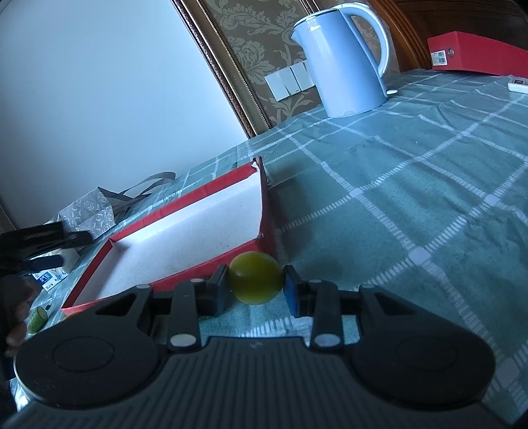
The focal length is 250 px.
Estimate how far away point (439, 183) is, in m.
0.177
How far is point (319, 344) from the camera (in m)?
0.056
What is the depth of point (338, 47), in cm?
39.1
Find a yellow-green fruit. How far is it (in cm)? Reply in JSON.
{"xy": [256, 277], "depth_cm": 12.4}
